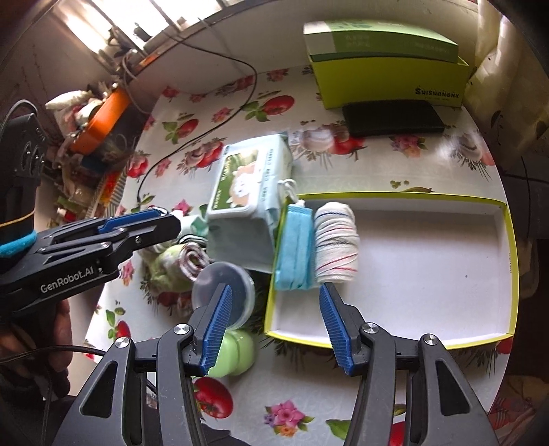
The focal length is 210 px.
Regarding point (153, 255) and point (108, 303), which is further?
point (108, 303)

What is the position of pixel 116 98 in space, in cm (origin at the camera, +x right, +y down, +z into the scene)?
(-48.8, -41.6, 41.1)

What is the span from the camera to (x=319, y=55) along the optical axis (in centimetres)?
21.8

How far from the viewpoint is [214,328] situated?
0.282ft

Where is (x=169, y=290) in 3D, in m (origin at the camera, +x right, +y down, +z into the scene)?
(-0.140, 0.076, 0.251)

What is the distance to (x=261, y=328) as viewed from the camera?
231 mm

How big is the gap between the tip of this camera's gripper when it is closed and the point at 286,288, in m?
0.075

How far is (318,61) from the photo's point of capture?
8.94 inches

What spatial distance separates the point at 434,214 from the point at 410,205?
36mm

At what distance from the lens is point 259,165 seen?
0.750ft

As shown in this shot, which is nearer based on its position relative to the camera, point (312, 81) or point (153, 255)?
point (153, 255)

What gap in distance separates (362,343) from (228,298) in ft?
0.247

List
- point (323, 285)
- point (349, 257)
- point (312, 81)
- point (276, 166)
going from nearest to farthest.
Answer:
1. point (323, 285)
2. point (349, 257)
3. point (276, 166)
4. point (312, 81)

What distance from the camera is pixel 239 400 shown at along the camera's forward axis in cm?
20.4

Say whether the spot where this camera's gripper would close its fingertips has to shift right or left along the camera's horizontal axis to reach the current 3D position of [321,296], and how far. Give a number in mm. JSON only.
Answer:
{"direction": "right", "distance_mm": 26}

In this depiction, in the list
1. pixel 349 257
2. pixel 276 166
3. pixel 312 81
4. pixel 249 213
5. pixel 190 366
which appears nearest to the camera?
pixel 190 366

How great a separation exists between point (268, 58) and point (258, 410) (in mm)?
658

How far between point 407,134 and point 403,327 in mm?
263

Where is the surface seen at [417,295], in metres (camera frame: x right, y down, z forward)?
(0.149, 0.065, 0.176)

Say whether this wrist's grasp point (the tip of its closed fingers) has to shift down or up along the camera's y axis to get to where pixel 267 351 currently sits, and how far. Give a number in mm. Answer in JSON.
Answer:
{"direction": "down", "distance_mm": 100}

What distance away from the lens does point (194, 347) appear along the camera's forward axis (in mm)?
72

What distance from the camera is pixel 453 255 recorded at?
17.1 centimetres

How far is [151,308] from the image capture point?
1.005 feet

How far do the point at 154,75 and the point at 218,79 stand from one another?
8.13 inches

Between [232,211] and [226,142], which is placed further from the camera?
[226,142]

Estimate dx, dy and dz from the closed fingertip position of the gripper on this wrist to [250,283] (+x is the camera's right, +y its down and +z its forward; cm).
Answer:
(-2.4, 1.1, 6.5)
